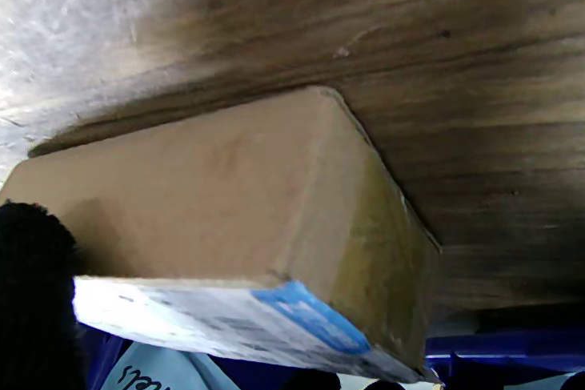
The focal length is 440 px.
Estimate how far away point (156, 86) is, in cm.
10.0
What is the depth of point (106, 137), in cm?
12.3
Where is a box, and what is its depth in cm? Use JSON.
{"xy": [258, 247], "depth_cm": 6.6}
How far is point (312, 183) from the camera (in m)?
0.068
